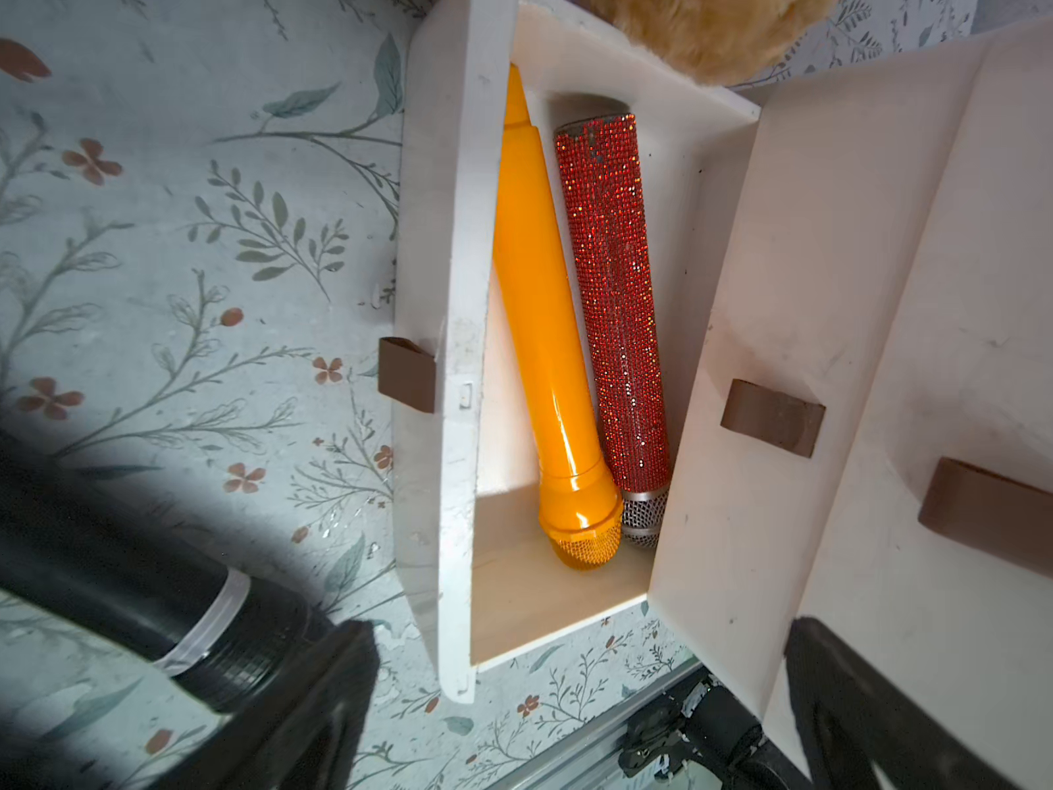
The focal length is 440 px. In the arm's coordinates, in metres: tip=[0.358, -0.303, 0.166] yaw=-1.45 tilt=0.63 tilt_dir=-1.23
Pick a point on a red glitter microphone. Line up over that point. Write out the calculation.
Red glitter microphone: pixel (597, 152)
Going straight down, the gripper lands at: (452, 470)
Offset right in the picture ≈ 0.086 m
Offset up in the picture ≈ 0.107 m
Picture right, in the arm's axes = (cos(yaw), sin(yaw)) = (cos(-1.45), sin(-1.45)) = (0.121, -0.993)
Picture up, in the arm's axes = (-sin(yaw), cos(yaw)) = (0.993, 0.121)
Move = offset right × picture right + offset up × picture up = 0.086 × (0.121, -0.993) + 0.107 × (0.993, 0.121) = (0.117, -0.072) m
Target = tip + move = (0.358, -0.303) + (0.117, -0.072) = (0.475, -0.375) m
Length of the move = √(0.117² + (-0.072)²) = 0.137 m
Lined up before moving (within 0.02 m)? 0.137 ≥ 0.02, so no
